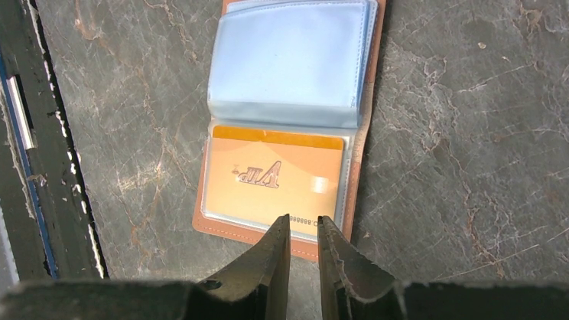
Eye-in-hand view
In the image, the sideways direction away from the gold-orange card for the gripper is right.
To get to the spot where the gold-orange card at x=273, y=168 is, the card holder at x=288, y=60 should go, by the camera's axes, 9 mm to the left, 58 mm down and 10 mm forward.
